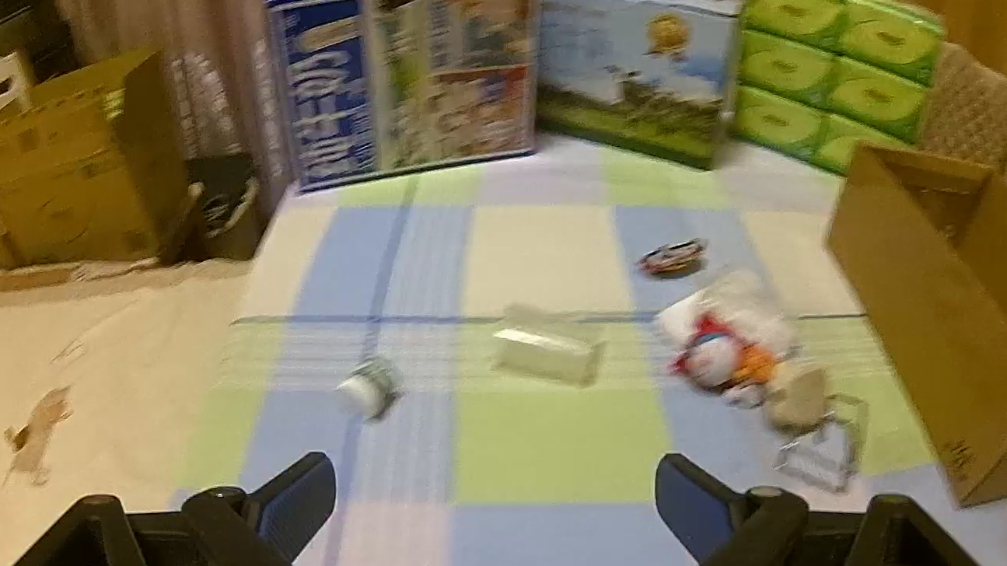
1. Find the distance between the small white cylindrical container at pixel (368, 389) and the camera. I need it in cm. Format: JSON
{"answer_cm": 38.3}
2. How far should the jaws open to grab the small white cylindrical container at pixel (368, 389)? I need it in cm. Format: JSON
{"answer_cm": 3.9}
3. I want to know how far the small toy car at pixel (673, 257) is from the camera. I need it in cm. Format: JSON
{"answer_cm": 49.7}
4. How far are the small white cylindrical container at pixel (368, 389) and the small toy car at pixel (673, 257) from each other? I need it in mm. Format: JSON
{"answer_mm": 288}
